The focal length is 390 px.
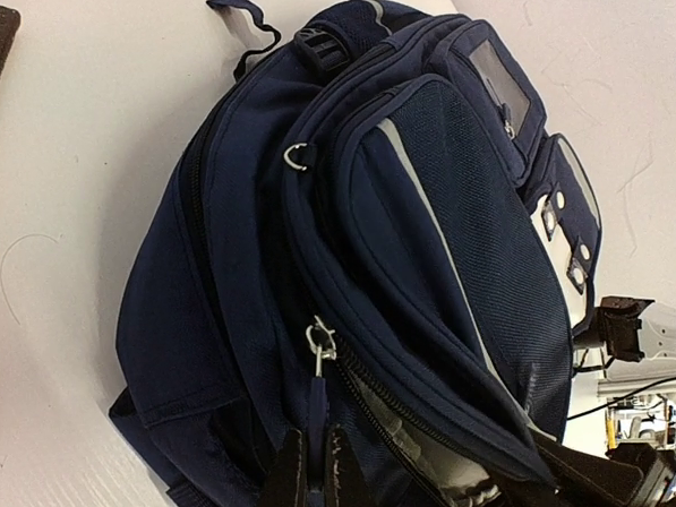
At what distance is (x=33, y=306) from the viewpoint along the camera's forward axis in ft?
0.45

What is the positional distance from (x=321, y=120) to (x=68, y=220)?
13.1cm

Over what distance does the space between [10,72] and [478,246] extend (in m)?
0.27

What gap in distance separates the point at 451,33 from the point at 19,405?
14.23 inches

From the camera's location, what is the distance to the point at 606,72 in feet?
1.60

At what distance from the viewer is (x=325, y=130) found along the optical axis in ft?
0.46

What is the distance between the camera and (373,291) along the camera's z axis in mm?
123

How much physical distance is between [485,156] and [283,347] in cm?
16.6

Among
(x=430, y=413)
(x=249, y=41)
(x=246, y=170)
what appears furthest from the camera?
(x=249, y=41)

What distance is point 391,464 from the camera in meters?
0.14

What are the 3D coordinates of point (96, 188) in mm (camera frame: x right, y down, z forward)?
(-123, -33, 169)

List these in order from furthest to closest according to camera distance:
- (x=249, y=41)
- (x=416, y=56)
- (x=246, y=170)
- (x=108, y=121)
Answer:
(x=249, y=41) → (x=416, y=56) → (x=108, y=121) → (x=246, y=170)

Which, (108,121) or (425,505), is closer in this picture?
(425,505)

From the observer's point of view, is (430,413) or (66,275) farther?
(66,275)

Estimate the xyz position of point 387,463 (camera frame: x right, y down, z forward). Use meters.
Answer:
(0.021, 0.084, 0.138)

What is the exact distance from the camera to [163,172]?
19.5cm

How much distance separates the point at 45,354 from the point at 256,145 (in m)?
0.14

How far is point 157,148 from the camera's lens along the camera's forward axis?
195mm

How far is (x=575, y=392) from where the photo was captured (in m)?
0.56

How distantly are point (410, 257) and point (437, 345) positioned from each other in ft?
0.12

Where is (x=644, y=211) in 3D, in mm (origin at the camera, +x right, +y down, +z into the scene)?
(539, -71, 527)

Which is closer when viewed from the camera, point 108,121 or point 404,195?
point 404,195

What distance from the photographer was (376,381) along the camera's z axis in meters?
0.11
